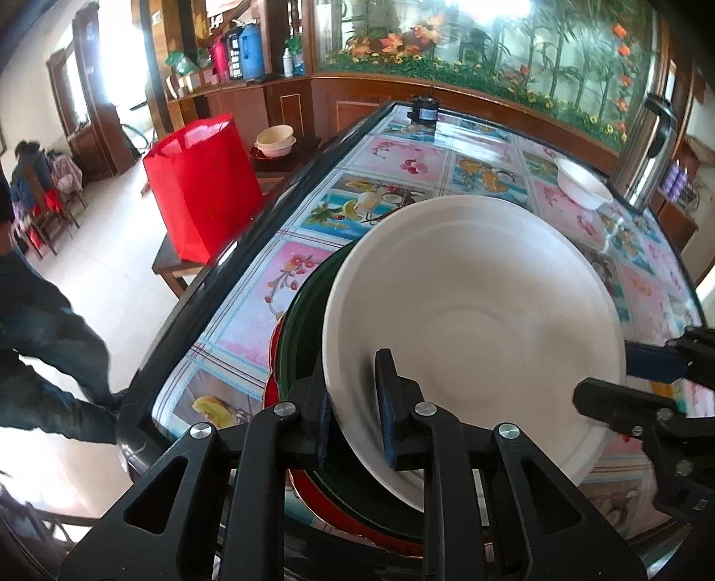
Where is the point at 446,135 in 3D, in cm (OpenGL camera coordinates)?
(18.1, 30.9, -45.4)

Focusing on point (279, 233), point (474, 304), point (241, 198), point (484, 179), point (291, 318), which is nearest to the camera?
point (291, 318)

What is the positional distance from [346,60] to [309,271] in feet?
4.38

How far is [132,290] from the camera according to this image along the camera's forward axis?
1.16m

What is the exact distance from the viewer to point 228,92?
3.452 feet

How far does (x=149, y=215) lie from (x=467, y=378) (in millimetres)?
2221

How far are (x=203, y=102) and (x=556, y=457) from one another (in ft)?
7.09

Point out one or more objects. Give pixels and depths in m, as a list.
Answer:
- wide white moulded-pulp bowl [473,313]: 0.149 m
- dark green plate [300,322]: 0.122 m

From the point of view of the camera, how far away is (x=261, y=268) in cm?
24.3

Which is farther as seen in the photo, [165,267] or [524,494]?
[165,267]

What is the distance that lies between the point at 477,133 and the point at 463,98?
0.74 metres

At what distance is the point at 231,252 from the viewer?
247mm

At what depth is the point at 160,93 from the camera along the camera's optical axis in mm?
1148

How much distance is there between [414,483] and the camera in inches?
3.04

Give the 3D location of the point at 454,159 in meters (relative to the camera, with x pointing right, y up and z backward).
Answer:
(0.162, 0.216, -0.387)

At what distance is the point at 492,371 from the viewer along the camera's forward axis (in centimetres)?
13.7

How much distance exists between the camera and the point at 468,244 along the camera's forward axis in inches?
5.49

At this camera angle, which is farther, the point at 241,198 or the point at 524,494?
the point at 241,198
